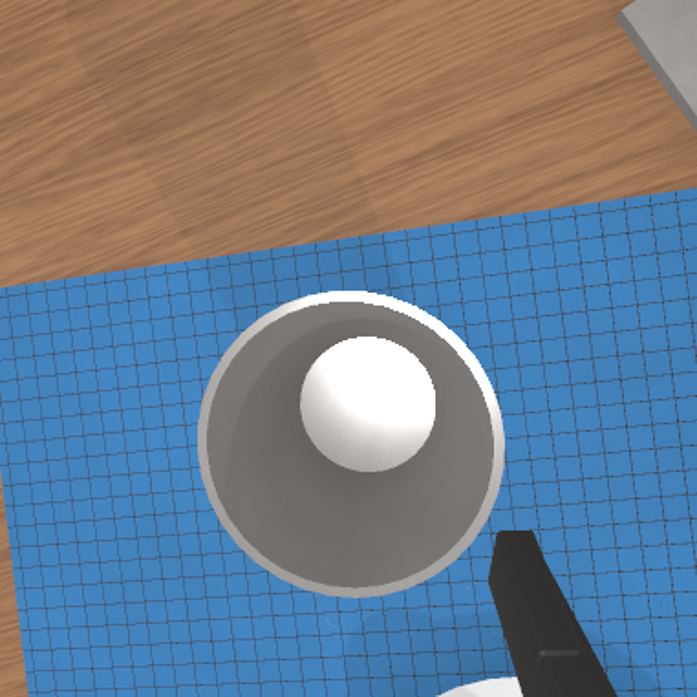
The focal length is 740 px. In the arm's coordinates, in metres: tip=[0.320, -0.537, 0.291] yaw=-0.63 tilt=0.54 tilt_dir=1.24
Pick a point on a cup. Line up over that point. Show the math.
Cup: at (350, 443)
Where the gripper would land: (342, 409)
Gap right in the image ≈ 0.003 m
Gap up in the image ≈ -0.015 m
Image right, in the arm's axes = (cos(yaw), sin(yaw)) = (cos(-0.63), sin(-0.63)) = (0.808, -0.589)
Image up, in the arm's axes = (-sin(yaw), cos(yaw)) = (0.589, 0.808)
Move = gap right * image right + gap up * image up = 0.003 * (0.808, -0.589) + (-0.015) * (0.589, 0.808) = (-0.006, -0.014) m
Goal = tip + move = (0.320, -0.537) + (-0.006, -0.014) = (0.314, -0.551) m
Distance to move = sqrt((-0.006)^2 + (-0.014)^2) = 0.015 m
Lined up already (within 0.02 m)? 0.015 < 0.02, so yes
